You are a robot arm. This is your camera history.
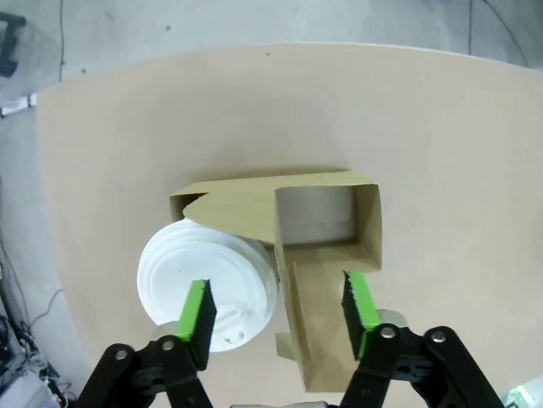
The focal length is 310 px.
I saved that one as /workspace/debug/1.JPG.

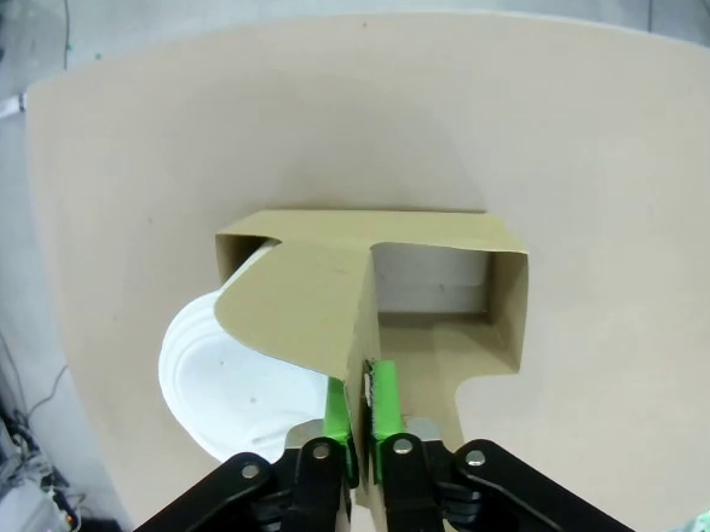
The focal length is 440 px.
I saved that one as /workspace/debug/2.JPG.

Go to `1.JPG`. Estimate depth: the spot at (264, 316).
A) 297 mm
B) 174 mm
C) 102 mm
B
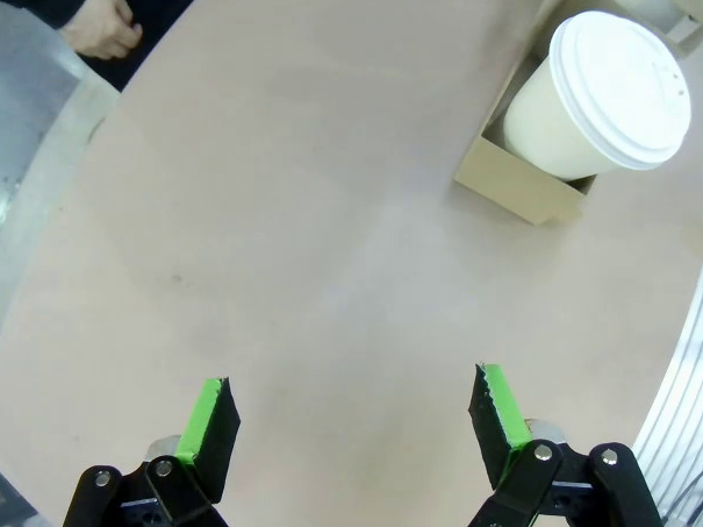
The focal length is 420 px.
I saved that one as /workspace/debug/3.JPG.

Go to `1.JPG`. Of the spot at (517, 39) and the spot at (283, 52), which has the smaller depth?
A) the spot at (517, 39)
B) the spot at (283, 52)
B
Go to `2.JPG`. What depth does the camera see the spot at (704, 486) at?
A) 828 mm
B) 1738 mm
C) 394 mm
C
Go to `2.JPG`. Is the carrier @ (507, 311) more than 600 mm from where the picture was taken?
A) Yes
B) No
B
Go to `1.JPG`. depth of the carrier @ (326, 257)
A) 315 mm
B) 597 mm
A
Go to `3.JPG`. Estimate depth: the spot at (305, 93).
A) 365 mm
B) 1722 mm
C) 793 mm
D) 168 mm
A
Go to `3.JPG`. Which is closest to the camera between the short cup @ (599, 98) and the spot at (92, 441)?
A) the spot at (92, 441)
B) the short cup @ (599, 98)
B
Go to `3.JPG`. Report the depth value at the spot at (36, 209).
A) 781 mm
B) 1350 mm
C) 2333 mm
B
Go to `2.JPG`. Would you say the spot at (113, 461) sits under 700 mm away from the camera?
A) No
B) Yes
B
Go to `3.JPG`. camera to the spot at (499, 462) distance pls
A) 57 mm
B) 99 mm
B
